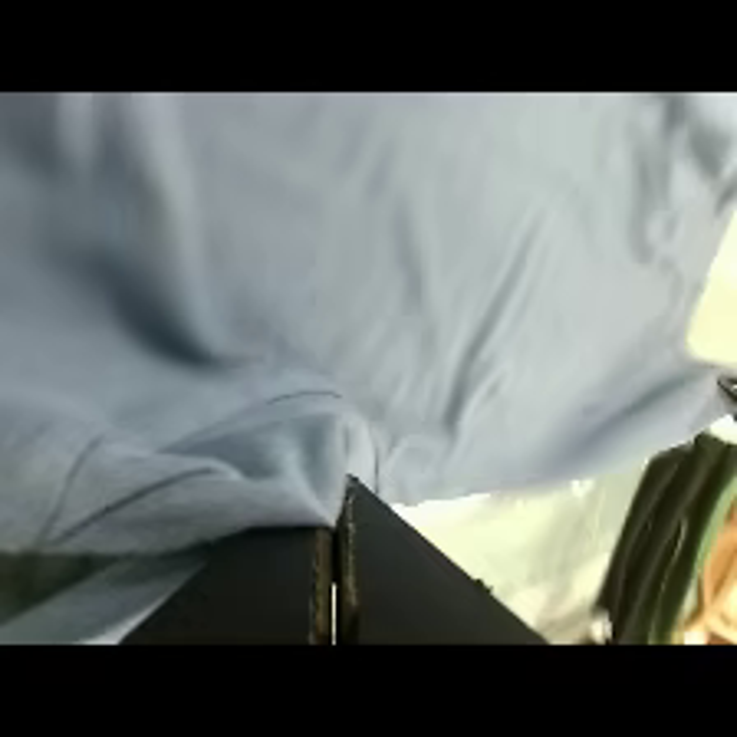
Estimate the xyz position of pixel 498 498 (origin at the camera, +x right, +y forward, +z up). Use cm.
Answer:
(9.1, 46.3, -6.9)

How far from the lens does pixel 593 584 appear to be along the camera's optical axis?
707mm

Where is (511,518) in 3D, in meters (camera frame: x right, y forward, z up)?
(0.105, 0.493, -0.085)

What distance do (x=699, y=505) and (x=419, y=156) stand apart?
60.3cm

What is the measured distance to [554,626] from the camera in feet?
2.150

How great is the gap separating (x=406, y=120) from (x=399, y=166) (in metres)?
0.016

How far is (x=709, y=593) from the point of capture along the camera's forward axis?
2.671ft

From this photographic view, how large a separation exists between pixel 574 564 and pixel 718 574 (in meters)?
0.279

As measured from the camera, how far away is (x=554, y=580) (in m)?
0.609

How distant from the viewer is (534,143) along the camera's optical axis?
34.6 cm

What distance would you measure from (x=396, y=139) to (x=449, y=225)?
5.3 cm

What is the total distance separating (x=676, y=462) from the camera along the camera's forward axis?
2.469 feet

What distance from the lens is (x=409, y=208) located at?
11.59 inches

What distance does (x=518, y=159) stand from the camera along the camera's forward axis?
341 mm

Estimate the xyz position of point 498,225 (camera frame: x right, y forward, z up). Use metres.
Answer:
(0.068, 0.345, 0.068)

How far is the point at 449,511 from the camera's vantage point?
415mm
